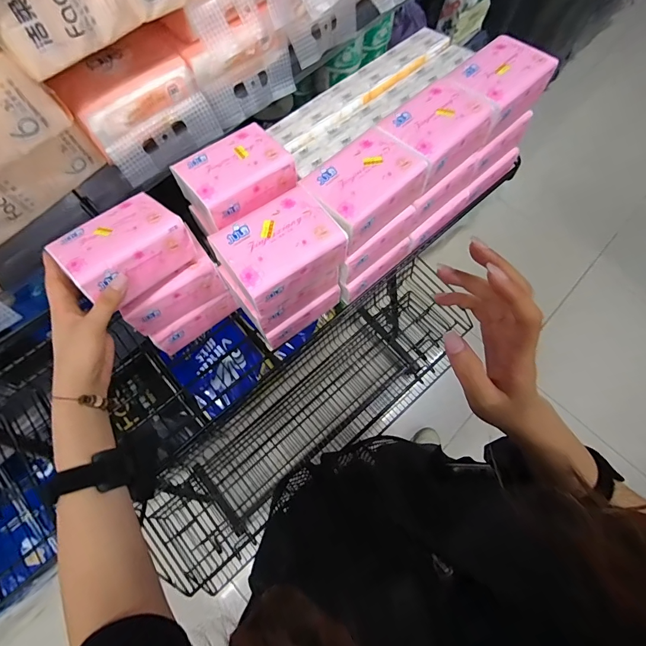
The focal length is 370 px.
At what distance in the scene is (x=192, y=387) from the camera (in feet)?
3.332

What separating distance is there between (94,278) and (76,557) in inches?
9.48

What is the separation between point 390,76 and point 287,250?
330mm

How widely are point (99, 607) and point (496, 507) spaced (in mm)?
358

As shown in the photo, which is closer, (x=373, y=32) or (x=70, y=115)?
(x=70, y=115)

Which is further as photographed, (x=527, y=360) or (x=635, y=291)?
(x=635, y=291)

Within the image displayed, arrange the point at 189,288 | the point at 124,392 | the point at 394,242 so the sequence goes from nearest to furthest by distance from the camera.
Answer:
the point at 189,288 → the point at 394,242 → the point at 124,392

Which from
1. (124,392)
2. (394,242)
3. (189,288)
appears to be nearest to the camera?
(189,288)

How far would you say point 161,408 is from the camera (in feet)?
3.229

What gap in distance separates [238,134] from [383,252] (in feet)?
0.750

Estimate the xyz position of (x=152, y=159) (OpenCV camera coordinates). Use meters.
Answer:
(-0.240, -0.230, 0.522)

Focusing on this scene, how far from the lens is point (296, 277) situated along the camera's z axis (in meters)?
0.383

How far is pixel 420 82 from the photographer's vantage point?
0.506 m

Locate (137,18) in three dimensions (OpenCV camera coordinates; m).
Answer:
(-0.204, -0.334, 0.408)

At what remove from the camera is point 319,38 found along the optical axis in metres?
0.584

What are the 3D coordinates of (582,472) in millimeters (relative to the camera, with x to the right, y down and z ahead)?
(216, 124, 309)

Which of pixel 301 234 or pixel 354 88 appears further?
pixel 354 88

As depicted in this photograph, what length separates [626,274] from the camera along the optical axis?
1.550 meters

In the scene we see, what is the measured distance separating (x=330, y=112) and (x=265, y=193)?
0.509ft

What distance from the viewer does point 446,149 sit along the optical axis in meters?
0.419

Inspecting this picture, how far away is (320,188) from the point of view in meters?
0.404

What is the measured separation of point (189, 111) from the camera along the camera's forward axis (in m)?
0.517

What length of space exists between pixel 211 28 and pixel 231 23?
0.094ft
